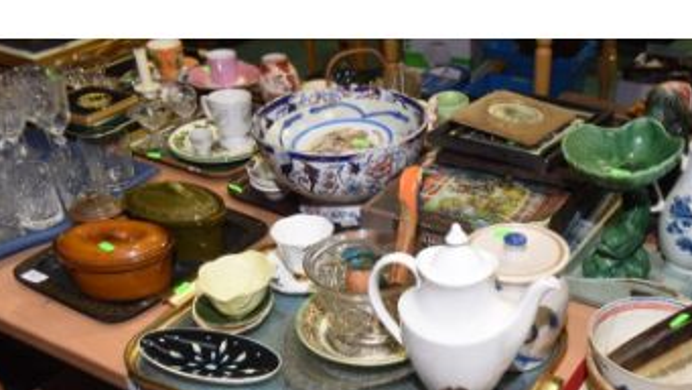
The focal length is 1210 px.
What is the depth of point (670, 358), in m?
1.440
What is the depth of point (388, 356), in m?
1.563
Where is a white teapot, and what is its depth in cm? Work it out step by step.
Position in the image: (457, 315)
Endpoints: (388, 254), (508, 366)
Apparent size = sqrt((508 - 388)^2 + (366 - 254)^2) = 164 px
Physical size ≈ 19.0 cm
Distance from the camera = focal length * physical size / apparent size = 1210 * 19.0 / 164 = 140.2 cm
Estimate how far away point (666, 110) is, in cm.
172.2
